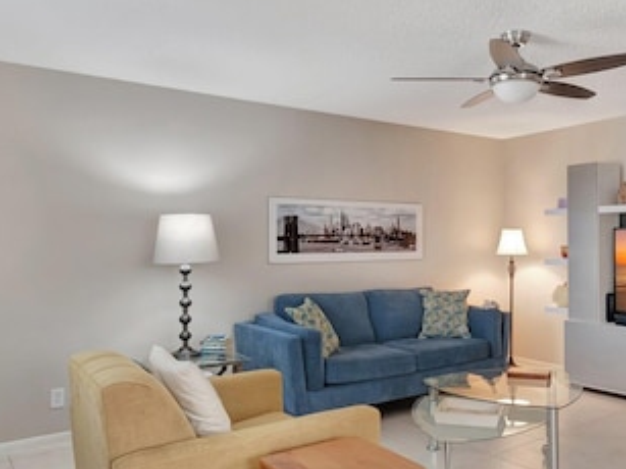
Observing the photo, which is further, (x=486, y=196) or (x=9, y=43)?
(x=486, y=196)

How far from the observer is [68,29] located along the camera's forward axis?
3.59 meters

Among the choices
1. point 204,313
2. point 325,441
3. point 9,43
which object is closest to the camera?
point 325,441

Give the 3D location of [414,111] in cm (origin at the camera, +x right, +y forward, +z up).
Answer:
(88, 510, 104)

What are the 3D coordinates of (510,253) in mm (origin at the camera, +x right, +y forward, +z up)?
(1960, 5750, -190)

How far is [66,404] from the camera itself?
438 centimetres

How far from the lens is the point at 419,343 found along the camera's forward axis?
477 centimetres

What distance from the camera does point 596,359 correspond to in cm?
476

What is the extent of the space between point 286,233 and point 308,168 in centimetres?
58

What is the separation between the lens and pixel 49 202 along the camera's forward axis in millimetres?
4380

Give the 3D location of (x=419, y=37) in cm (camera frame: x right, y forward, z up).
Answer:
(60, 333, 108)

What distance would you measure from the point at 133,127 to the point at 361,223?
6.44 ft

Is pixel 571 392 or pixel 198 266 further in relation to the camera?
pixel 198 266

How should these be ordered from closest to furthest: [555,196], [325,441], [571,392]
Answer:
1. [325,441]
2. [571,392]
3. [555,196]

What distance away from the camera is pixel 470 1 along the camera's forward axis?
2811mm

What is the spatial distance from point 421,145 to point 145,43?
2.81m

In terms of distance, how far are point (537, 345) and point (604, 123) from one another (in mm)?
2313

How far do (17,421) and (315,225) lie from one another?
244cm

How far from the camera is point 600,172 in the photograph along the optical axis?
489 cm

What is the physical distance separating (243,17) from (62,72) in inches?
68.0

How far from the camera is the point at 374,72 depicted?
4036mm

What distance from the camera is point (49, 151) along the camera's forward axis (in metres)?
4.39

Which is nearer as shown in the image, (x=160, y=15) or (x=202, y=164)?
(x=160, y=15)
